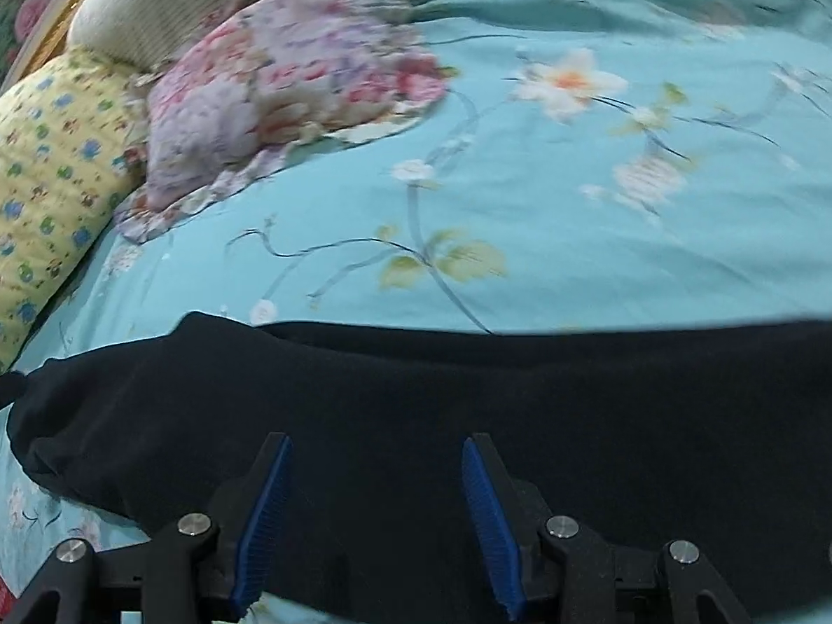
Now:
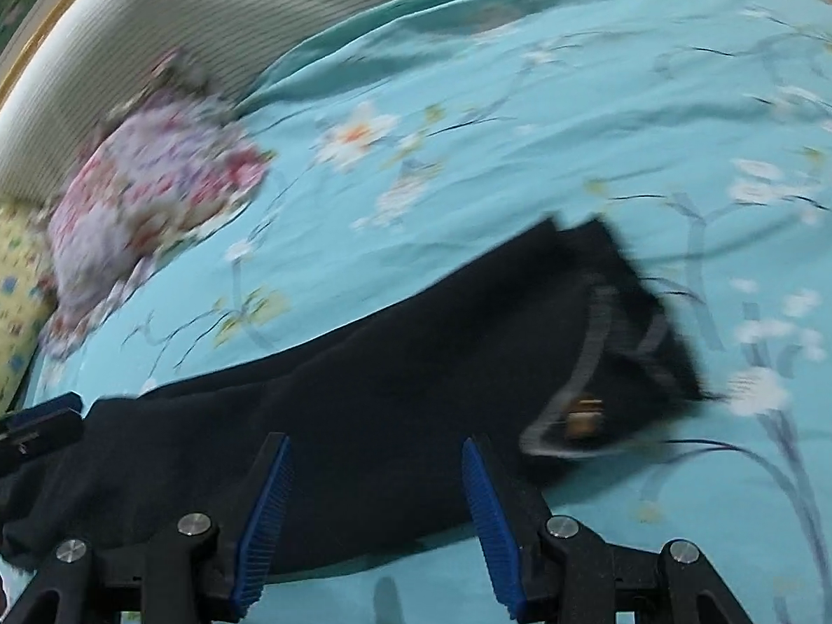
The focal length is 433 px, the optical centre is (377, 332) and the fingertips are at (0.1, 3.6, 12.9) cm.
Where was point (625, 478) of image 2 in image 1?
out of view
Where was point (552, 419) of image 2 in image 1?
out of view
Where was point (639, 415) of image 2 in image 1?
out of view
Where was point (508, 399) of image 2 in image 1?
[819, 499]
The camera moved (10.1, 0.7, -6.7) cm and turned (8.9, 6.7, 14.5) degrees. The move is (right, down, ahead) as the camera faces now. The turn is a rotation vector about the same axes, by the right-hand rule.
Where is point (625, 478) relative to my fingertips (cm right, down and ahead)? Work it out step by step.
In image 1: out of view, so can't triangulate
Estimated depth ~ 12.4 cm
Right of the camera ~ 8.5 cm
Down from the camera ~ 5.0 cm
Offset = (right, down, depth) - fingertips = (8.5, 5.0, 12.4) - (0.1, 3.6, 12.9) = (8.4, 1.4, -0.5) cm
Between the fingers? no
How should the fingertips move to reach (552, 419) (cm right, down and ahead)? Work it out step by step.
In image 1: out of view, so can't triangulate
Estimated depth ~ 13.6 cm
Right of the camera ~ 6.0 cm
Down from the camera ~ 3.0 cm
Offset = (right, down, depth) - fingertips = (6.0, 3.0, 13.6) - (0.1, 3.6, 12.9) = (5.9, -0.6, 0.7) cm
Between the fingers? no
